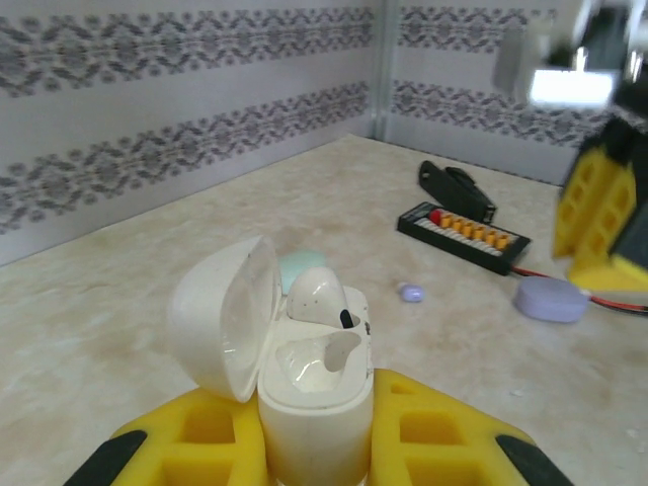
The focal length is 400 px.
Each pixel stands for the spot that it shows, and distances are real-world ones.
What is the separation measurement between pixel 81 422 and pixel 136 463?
0.280 meters

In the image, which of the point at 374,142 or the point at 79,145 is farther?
the point at 374,142

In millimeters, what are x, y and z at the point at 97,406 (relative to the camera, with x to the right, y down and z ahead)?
(-161, 118, 289)

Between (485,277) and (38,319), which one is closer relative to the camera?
(38,319)

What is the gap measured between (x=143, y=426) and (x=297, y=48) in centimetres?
69.5

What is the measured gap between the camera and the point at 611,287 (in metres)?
0.186

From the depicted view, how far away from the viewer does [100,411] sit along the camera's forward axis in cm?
28.6

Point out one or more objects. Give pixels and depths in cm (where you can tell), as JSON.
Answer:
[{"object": "pale green case", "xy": [297, 265]}, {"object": "white charging case", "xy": [316, 405], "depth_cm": 6.2}]

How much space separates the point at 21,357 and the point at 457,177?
55.3 cm

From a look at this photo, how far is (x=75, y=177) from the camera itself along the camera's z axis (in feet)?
1.530

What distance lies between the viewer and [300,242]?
0.482m

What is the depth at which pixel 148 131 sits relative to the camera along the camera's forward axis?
51.5 cm

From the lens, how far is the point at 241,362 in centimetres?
6.8

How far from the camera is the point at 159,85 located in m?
0.506

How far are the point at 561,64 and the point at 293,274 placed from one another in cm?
28.7

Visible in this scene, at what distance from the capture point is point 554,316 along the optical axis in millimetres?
359

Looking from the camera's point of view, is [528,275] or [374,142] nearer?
[528,275]

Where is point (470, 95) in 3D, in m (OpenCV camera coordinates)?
(0.287, -0.283, 0.743)
